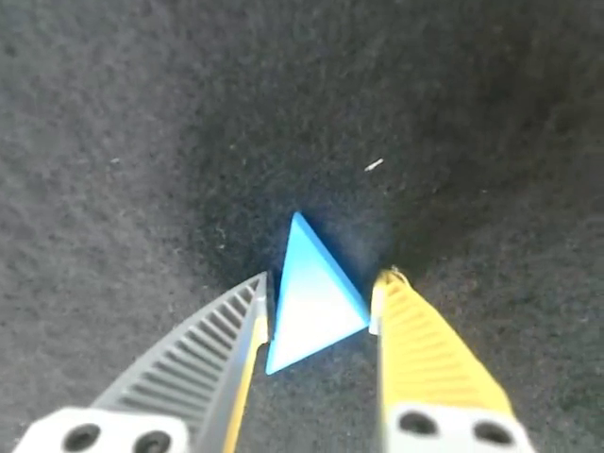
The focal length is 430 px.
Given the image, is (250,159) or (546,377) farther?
(546,377)

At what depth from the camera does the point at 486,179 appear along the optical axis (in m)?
0.103

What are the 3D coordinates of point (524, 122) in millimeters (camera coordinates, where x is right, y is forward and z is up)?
(52, 97, 22)

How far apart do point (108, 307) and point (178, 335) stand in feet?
0.096

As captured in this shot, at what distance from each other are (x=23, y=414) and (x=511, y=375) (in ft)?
0.495

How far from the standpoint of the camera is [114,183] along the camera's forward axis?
98mm

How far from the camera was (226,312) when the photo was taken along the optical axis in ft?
0.336

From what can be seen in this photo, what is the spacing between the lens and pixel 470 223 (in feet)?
0.356

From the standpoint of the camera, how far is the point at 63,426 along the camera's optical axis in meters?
0.070

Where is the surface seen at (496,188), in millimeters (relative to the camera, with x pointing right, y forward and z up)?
(50, 104, 8)

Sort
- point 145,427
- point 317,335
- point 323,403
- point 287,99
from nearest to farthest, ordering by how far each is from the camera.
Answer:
point 145,427, point 287,99, point 317,335, point 323,403

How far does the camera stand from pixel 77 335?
0.117m

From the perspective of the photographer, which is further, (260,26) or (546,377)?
(546,377)

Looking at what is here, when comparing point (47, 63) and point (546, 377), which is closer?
point (47, 63)

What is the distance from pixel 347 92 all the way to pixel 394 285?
50 millimetres

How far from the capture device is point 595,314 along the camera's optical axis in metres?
0.126

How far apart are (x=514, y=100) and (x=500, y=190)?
22 mm

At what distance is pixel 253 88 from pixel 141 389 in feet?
0.210

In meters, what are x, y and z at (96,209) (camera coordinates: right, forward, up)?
(-0.045, 0.100, 0.003)

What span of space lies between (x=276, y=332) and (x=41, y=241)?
0.062m

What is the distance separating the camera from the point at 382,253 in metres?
0.111

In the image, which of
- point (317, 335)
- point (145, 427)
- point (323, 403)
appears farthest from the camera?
point (323, 403)

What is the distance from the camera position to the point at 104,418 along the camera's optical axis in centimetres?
7.2
